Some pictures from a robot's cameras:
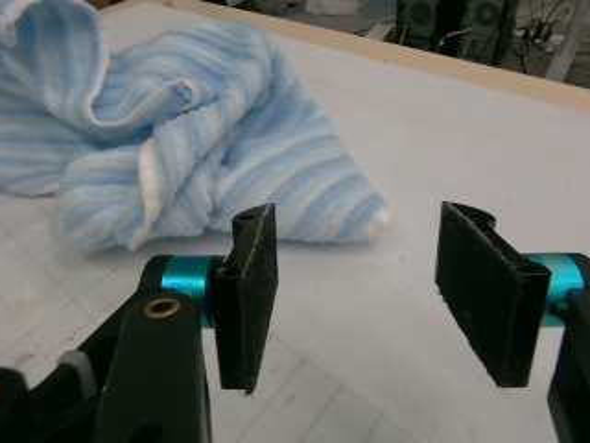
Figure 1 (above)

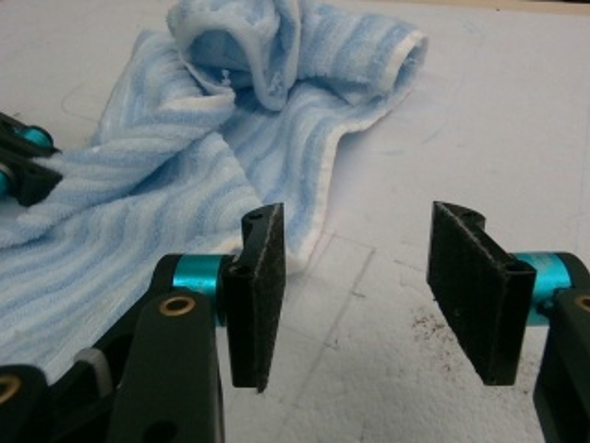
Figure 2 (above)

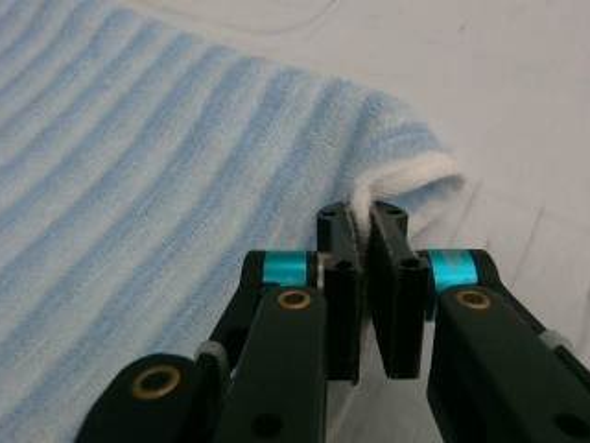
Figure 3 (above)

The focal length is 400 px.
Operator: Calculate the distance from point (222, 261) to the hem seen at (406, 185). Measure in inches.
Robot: I'd say 2.4 inches.
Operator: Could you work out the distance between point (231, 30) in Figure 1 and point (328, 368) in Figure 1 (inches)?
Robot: Best guess: 8.3 inches.
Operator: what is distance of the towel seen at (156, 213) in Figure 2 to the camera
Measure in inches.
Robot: Roughly 7.2 inches from the viewpoint.
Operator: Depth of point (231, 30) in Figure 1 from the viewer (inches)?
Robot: It's 10.1 inches away.
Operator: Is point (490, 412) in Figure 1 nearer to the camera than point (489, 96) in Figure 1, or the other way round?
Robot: Point (490, 412) in Figure 1, it seems.
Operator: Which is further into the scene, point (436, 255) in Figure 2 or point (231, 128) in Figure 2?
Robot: Point (231, 128) in Figure 2 is more distant.
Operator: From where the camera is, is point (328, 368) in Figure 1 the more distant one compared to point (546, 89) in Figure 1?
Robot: no
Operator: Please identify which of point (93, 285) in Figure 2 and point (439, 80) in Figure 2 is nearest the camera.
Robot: Point (93, 285) in Figure 2 is the nearer one.
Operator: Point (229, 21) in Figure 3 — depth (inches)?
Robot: Depth: 7.3 inches.
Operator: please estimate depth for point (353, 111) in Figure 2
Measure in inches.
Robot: Roughly 8.9 inches.
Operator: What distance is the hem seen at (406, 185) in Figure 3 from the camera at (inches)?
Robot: It's about 4.0 inches away.
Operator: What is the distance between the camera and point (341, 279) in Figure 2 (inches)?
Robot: It's about 6.5 inches away.
